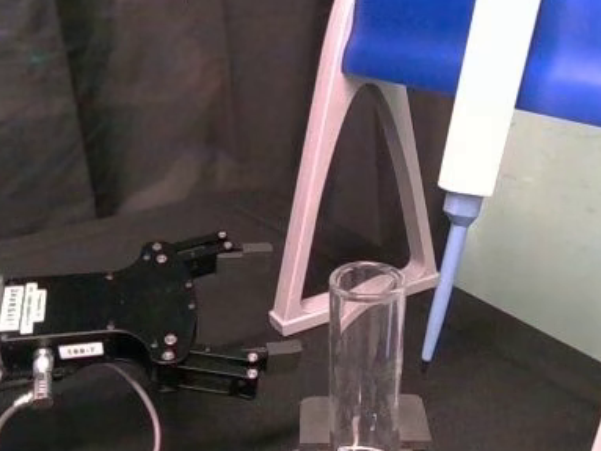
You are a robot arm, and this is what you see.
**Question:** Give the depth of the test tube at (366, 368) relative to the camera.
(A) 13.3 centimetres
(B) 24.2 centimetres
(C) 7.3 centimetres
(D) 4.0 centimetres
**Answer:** A

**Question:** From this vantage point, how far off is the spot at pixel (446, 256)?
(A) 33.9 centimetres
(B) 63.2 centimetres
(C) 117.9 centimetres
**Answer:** A

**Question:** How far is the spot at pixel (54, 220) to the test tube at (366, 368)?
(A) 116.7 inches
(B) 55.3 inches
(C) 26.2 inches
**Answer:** C

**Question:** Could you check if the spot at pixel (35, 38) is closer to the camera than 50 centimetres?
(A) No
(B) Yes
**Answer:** A

